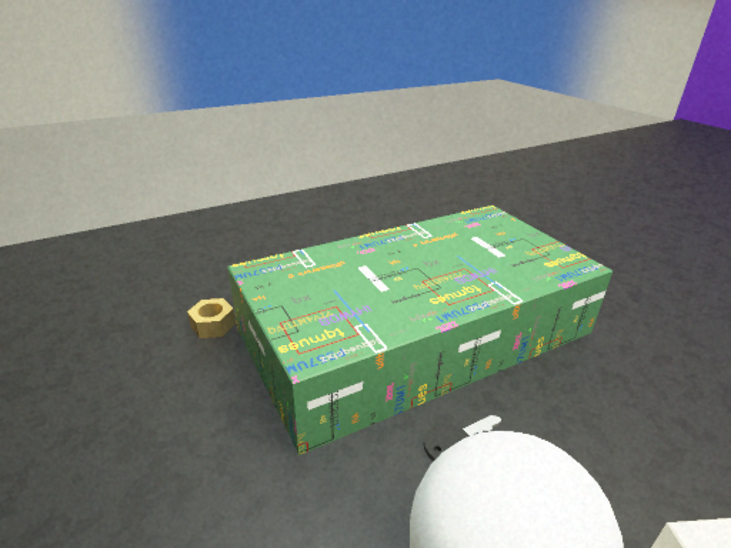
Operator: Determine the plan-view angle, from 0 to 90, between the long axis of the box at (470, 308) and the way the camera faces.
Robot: 61 deg
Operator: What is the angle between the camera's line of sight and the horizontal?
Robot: 32 deg
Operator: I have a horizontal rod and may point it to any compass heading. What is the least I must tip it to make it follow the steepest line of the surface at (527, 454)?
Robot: 14 deg
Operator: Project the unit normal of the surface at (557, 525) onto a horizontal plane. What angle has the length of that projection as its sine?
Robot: 23 deg
